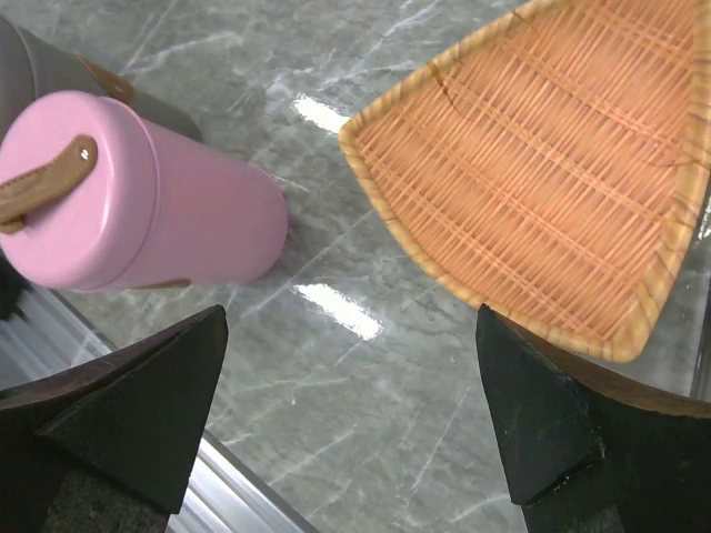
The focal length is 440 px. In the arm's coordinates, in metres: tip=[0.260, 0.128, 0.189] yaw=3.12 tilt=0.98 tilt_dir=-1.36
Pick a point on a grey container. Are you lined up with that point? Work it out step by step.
Grey container: pixel (36, 69)
Spot straight below the gripper: (441, 304)
Gap right in the image ≈ -0.214 m
Gap up in the image ≈ 0.141 m
Image right, in the arm's axes = (cos(yaw), sin(yaw)) = (cos(3.12), sin(3.12)) = (-1.000, 0.022)
Image up, in the arm's axes = (-sin(yaw), cos(yaw)) = (-0.022, -1.000)
Move = gap right × image right + gap up × image up = -0.214 × (-1.000, 0.022) + 0.141 × (-0.022, -1.000) = (0.211, -0.146) m
Goal = tip + move = (0.260, 0.128) + (0.211, -0.146) = (0.471, -0.018) m
Distance to move = √(0.211² + (-0.146)²) = 0.257 m
Lined up (within 0.02 m)? 0.257 ≥ 0.02, so no
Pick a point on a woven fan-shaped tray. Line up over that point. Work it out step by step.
Woven fan-shaped tray: pixel (534, 163)
Spot straight below the gripper: (441, 304)
Gap right in the image ≈ 0.066 m
Gap up in the image ≈ 0.094 m
Image right, in the arm's axes = (cos(yaw), sin(yaw)) = (cos(3.12), sin(3.12)) = (-1.000, 0.022)
Image up, in the arm's axes = (-sin(yaw), cos(yaw)) = (-0.022, -1.000)
Move = gap right × image right + gap up × image up = 0.066 × (-1.000, 0.022) + 0.094 × (-0.022, -1.000) = (-0.068, -0.093) m
Goal = tip + move = (0.260, 0.128) + (-0.068, -0.093) = (0.192, 0.035) m
Distance to move = √((-0.068)² + (-0.093)²) = 0.115 m
Lined up before the move (within 0.02 m)? 0.115 ≥ 0.02, so no
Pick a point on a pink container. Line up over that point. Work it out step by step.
Pink container: pixel (167, 210)
Spot straight below the gripper: (441, 304)
Gap right in the image ≈ -0.123 m
Gap up in the image ≈ 0.052 m
Image right, in the arm's axes = (cos(yaw), sin(yaw)) = (cos(3.12), sin(3.12)) = (-1.000, 0.022)
Image up, in the arm's axes = (-sin(yaw), cos(yaw)) = (-0.022, -1.000)
Move = gap right × image right + gap up × image up = -0.123 × (-1.000, 0.022) + 0.052 × (-0.022, -1.000) = (0.122, -0.055) m
Goal = tip + move = (0.260, 0.128) + (0.122, -0.055) = (0.382, 0.073) m
Distance to move = √(0.122² + (-0.055)²) = 0.134 m
Lined up before the move (within 0.02 m)? 0.134 ≥ 0.02, so no
